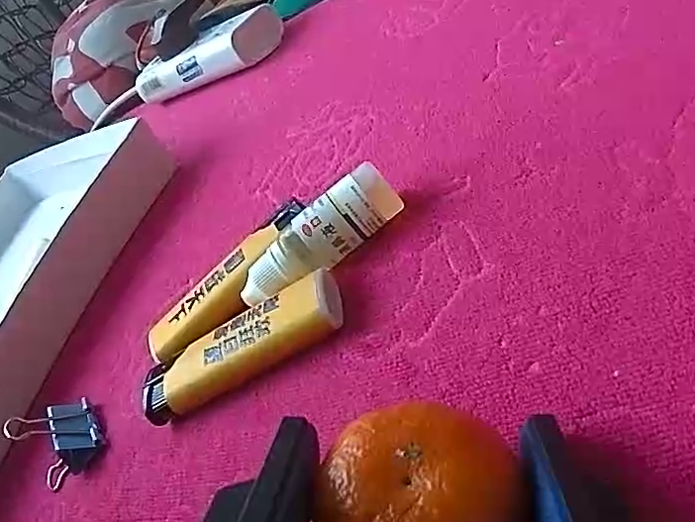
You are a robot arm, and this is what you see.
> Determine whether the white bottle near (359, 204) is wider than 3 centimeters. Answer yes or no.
No
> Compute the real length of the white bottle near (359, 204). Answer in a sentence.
I'd put the white bottle near (359, 204) at 6.2 centimeters.
